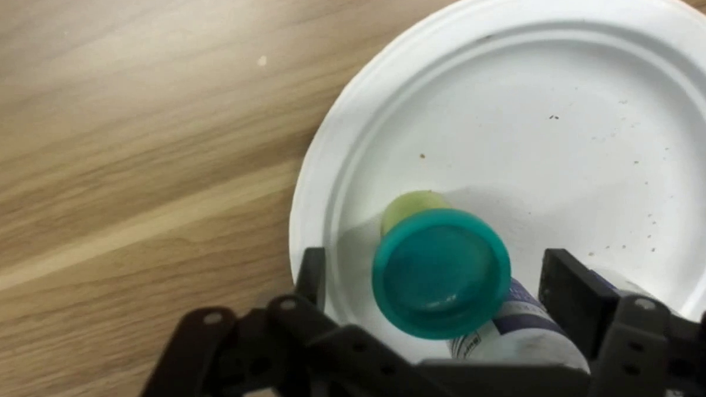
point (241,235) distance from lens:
21 centimetres
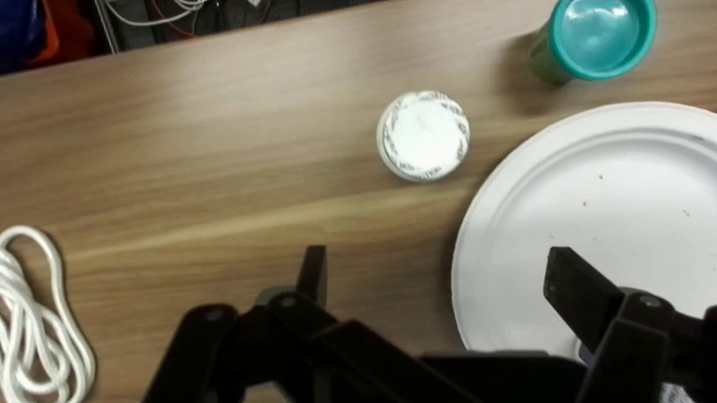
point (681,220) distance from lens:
26 centimetres
